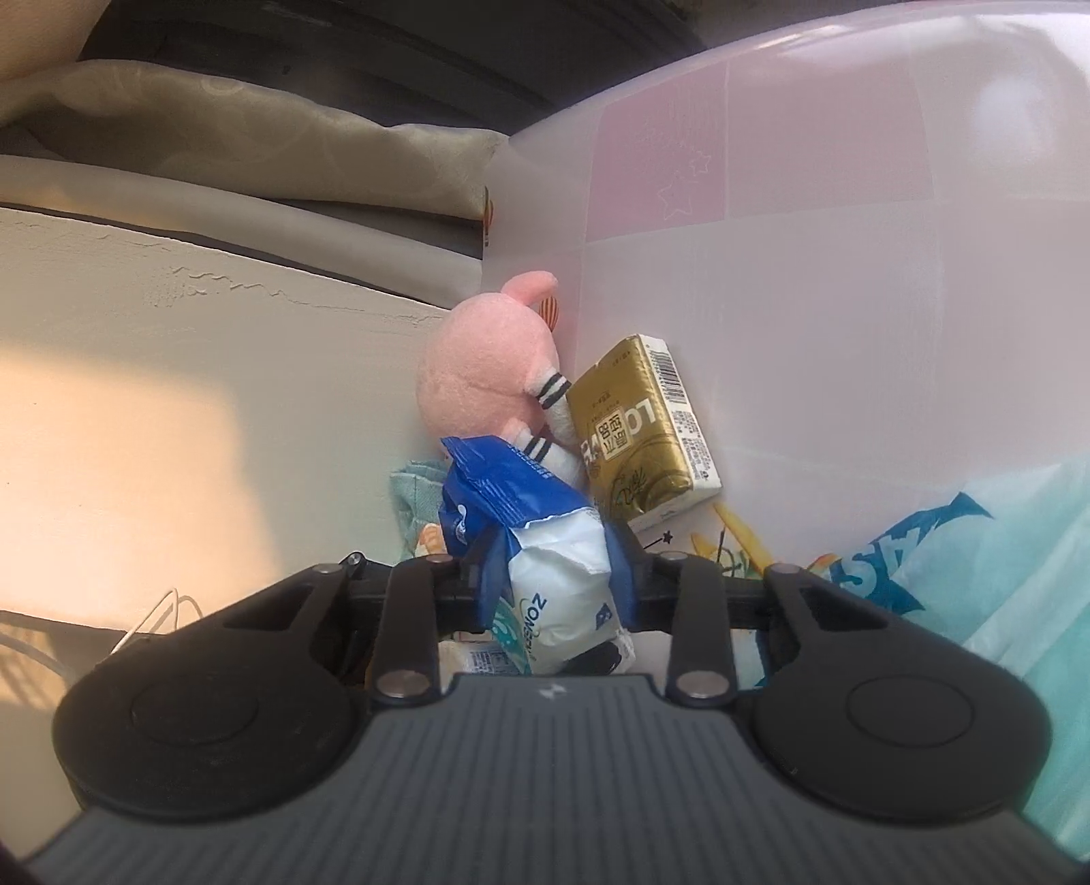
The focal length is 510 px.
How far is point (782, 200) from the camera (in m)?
0.20
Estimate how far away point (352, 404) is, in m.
0.36
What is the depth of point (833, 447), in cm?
17.7
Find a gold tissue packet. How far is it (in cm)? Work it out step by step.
Position in the image: (642, 428)
Endpoints: (603, 355), (668, 518)
Span in pixels = √((668 − 603)² + (518 − 355)²) = 175 px
Physical span ≈ 8.4 cm
Distance from the camera = focal length × physical span / span in pixels = 510 × 8.4 / 175 = 24.5 cm
